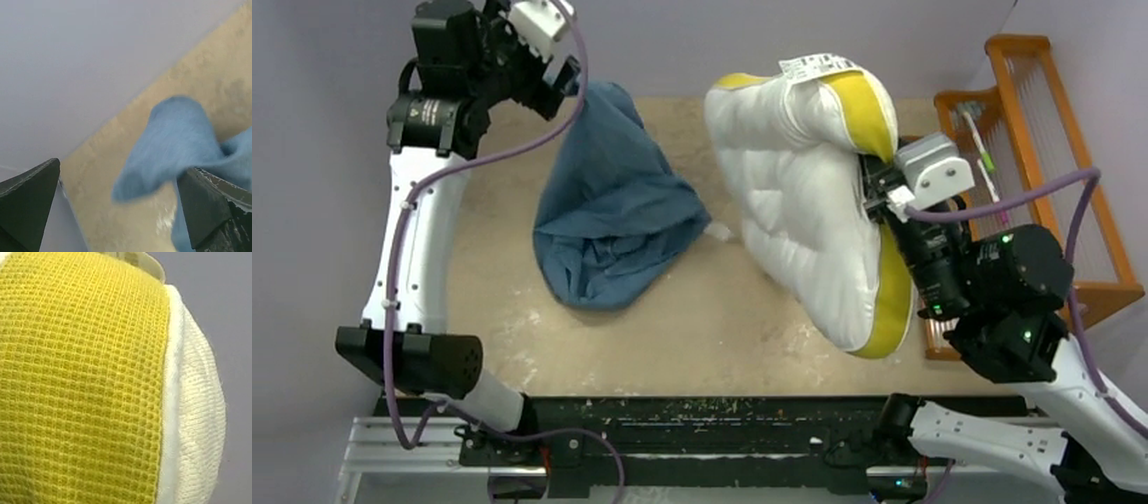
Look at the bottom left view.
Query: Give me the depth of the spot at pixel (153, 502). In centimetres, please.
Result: 7.1 centimetres or so.
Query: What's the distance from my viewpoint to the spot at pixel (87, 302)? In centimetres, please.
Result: Its depth is about 8.0 centimetres.
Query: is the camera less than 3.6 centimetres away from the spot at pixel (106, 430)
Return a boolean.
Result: false
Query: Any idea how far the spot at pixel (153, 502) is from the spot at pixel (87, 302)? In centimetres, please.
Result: About 3.4 centimetres.
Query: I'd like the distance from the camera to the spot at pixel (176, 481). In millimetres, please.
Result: Roughly 73 millimetres.
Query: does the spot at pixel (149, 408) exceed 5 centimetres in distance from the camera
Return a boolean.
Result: true
